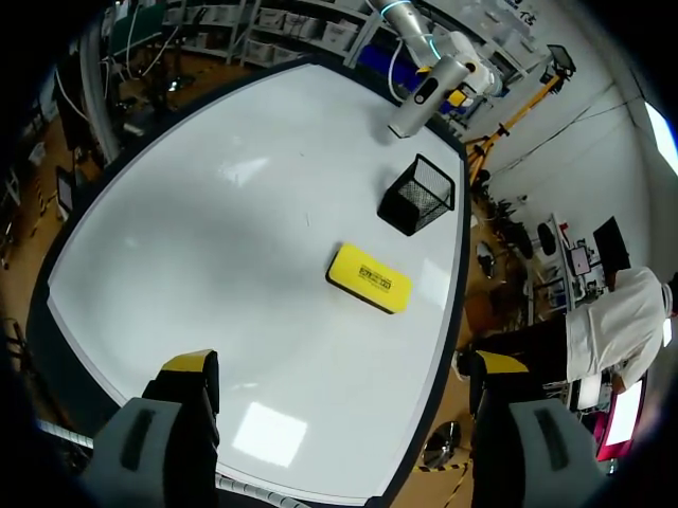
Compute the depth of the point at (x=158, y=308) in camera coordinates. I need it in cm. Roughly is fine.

About 18 cm

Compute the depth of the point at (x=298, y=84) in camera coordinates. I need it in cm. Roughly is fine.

About 42 cm

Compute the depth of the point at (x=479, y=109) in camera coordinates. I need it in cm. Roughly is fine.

About 145 cm

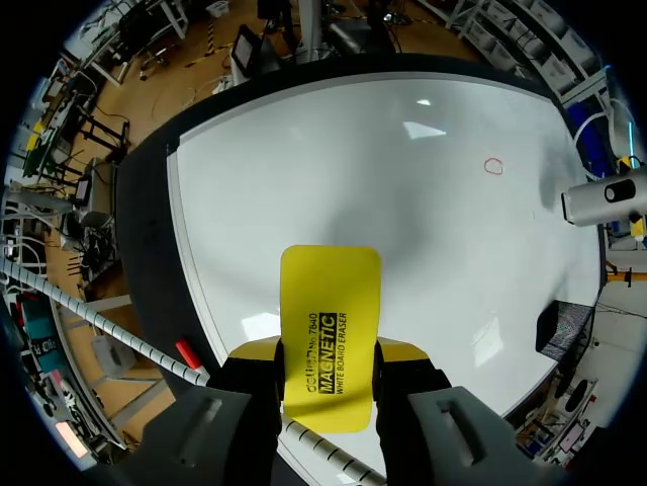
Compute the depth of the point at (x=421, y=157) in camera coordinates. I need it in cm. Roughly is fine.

About 20 cm

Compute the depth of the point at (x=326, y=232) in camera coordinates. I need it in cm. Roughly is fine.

About 19 cm

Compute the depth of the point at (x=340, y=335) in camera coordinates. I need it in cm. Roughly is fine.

About 9 cm

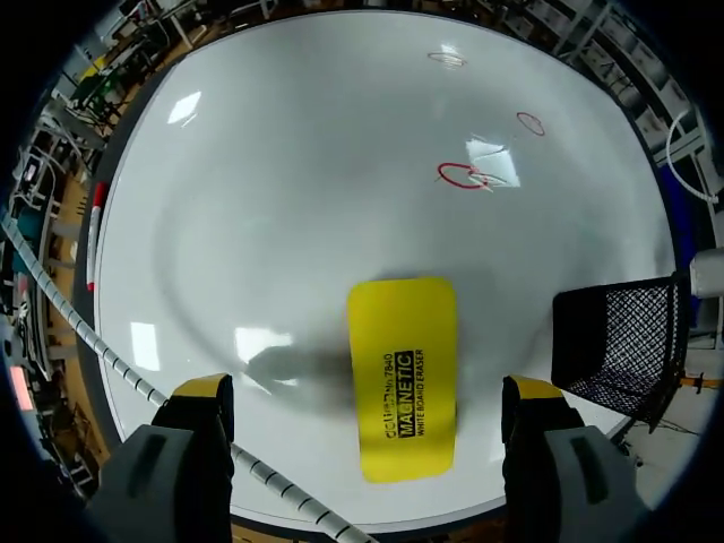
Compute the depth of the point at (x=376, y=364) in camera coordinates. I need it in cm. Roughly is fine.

About 10 cm

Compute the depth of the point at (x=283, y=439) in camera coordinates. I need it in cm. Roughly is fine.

About 12 cm

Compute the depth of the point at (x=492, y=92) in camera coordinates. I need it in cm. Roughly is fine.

About 15 cm

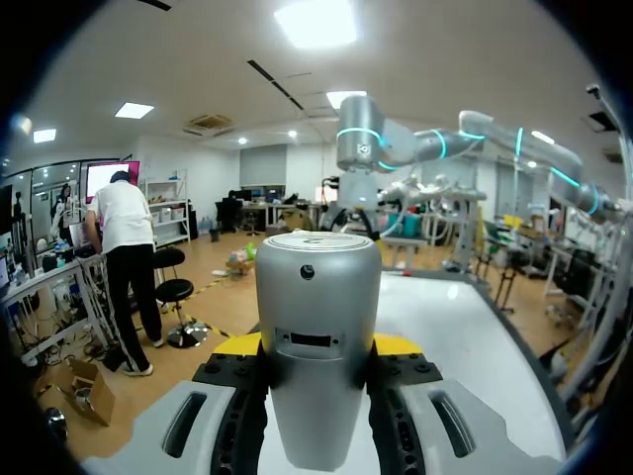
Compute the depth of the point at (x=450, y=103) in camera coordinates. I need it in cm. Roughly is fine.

About 219 cm

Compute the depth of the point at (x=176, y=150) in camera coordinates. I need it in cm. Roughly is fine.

About 368 cm

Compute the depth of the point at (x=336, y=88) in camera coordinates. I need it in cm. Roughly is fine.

About 239 cm

